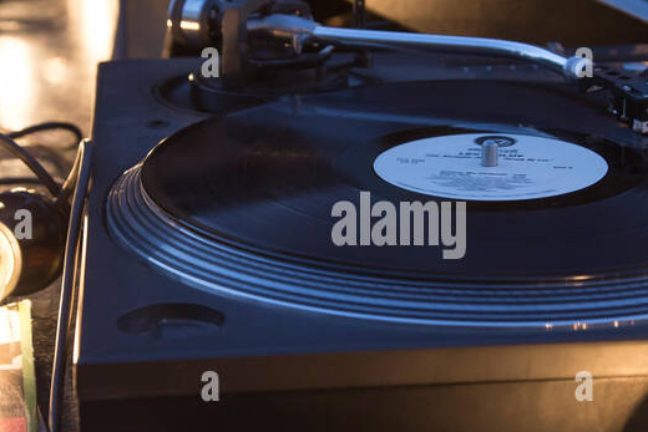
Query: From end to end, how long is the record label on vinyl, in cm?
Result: close to 10.0 cm
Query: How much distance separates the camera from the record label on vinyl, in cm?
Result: Around 92.9 cm.
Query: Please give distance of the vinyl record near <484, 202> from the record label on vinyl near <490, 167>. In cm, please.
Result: That's roughly 3.8 cm.
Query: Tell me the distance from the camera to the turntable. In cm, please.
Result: Estimated at 82.5 cm.
